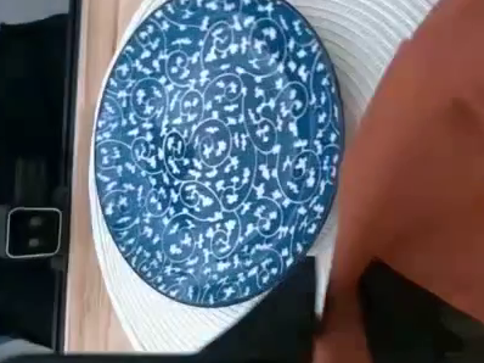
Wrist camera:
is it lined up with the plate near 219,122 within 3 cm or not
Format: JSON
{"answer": false}
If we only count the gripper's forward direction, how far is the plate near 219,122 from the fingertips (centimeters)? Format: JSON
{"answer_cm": 17.3}
